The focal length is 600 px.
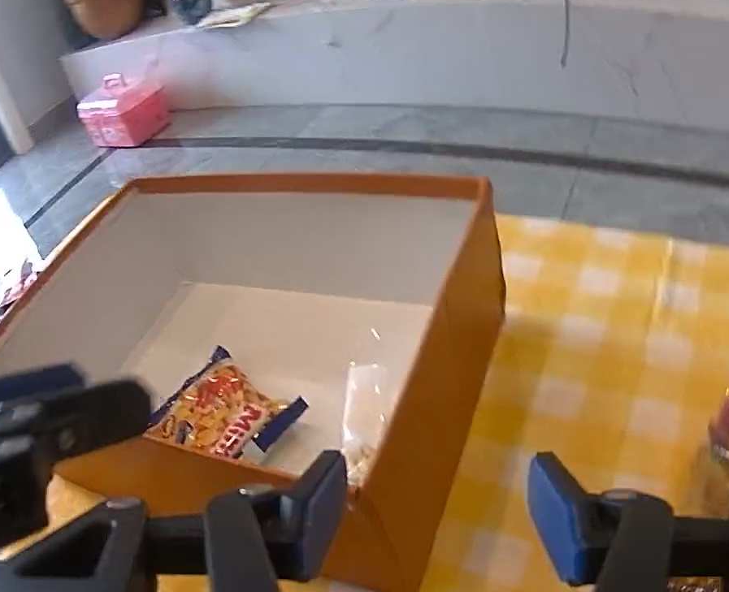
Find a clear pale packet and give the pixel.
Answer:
(366,416)

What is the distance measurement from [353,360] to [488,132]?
1.137 metres

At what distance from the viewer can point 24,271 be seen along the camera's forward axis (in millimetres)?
574

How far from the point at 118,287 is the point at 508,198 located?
3.020ft

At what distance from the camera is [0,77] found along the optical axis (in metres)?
2.052

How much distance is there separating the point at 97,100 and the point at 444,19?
3.933 feet

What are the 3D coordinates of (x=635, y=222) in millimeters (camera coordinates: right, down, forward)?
(514, -146, 1077)

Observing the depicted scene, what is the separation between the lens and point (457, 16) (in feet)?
4.474

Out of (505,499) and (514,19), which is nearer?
(505,499)

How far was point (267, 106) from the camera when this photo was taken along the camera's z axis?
1.842 meters

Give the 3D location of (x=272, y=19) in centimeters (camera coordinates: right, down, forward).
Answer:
(-28.0, -79.2, 160.7)

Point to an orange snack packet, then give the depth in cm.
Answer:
[223, 408], 37.1 cm

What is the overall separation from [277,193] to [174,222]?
11.5 centimetres

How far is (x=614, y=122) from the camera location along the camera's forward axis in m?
1.348

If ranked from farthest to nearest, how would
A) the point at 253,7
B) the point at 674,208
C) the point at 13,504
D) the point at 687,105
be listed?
the point at 253,7 > the point at 687,105 > the point at 674,208 > the point at 13,504

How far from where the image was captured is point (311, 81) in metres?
1.703

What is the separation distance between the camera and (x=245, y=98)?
185.7cm

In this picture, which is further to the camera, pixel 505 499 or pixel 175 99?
pixel 175 99

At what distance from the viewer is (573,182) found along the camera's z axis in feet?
3.958
